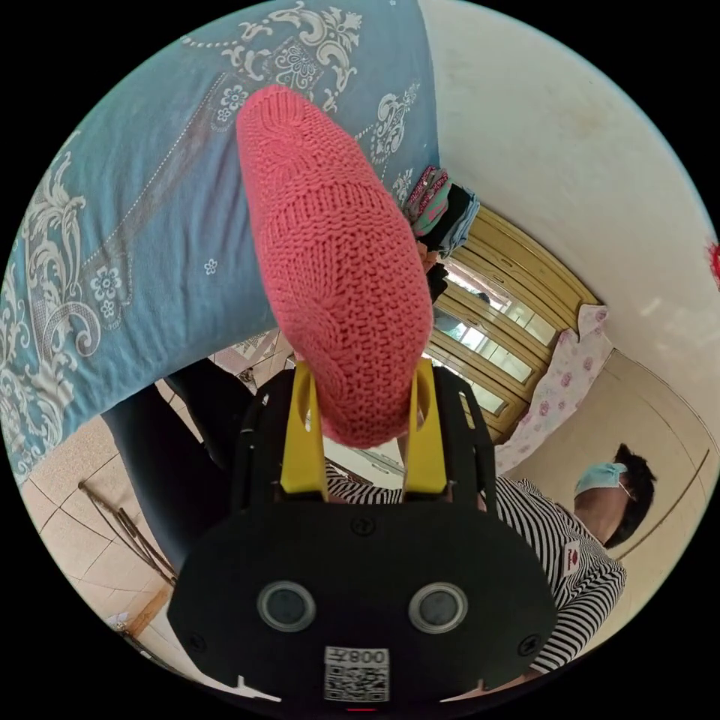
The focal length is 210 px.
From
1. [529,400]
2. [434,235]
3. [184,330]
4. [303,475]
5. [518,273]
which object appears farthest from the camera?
[529,400]

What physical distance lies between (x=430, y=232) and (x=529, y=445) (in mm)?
2143

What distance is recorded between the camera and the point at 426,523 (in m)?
0.046

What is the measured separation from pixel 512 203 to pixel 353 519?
1815mm

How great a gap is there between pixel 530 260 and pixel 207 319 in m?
2.044

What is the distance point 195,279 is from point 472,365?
1980 millimetres

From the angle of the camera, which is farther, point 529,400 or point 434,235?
point 529,400

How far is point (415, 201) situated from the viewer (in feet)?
3.087

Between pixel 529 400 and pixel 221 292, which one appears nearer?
pixel 221 292

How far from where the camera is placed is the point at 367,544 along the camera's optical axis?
43 mm

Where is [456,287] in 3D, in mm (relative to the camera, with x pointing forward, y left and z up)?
(1553, -775, 643)

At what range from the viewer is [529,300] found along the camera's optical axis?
1385mm

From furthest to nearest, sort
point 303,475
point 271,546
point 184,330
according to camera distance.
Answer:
1. point 184,330
2. point 303,475
3. point 271,546

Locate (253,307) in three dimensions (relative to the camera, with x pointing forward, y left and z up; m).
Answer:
(0.400, 0.227, 0.125)

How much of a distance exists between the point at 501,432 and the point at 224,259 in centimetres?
249.5

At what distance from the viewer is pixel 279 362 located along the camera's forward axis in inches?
85.15

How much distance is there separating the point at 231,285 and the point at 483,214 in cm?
182.0

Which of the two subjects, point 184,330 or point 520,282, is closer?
point 184,330

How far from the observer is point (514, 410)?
5.815 feet

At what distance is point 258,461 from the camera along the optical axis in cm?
6.8

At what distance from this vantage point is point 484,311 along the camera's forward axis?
1559 mm

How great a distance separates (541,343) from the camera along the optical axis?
4.960 feet

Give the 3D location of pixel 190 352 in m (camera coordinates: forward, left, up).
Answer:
(0.281, 0.282, 0.023)
